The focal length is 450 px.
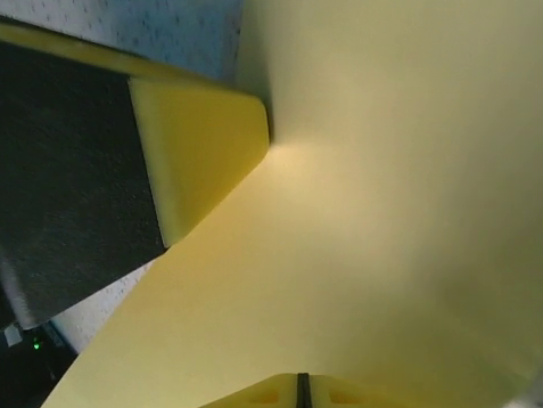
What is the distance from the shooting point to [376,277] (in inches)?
4.10

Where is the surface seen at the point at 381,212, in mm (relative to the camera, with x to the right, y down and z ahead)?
(25, 2, 98)

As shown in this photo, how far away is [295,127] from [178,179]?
0.111 feet

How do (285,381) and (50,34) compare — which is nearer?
(285,381)

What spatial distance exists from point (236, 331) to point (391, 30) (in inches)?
4.05

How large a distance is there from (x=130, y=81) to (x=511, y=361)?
9.0 cm

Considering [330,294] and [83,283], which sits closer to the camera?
[83,283]

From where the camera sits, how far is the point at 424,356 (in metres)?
0.099

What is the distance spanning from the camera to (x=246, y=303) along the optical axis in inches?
5.52

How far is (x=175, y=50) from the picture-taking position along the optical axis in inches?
5.48

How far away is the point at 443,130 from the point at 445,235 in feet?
0.068

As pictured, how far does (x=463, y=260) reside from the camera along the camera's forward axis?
0.086 metres

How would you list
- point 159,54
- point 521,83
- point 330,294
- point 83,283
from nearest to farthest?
1. point 521,83
2. point 83,283
3. point 330,294
4. point 159,54

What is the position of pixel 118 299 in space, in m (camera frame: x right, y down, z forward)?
(-0.085, 0.053, 0.250)

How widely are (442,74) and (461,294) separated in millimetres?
43

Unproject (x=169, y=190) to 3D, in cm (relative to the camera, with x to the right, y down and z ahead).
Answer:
(-2.0, -0.2, 9.1)

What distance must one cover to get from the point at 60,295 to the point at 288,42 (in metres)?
0.074

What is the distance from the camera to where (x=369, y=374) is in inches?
4.53

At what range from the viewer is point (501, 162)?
7.5cm

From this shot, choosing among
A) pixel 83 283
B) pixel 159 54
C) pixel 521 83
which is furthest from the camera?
pixel 159 54

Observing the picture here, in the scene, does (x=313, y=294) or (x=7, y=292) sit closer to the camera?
(x=7, y=292)

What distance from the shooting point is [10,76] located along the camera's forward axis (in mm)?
76

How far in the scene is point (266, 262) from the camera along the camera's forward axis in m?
0.133
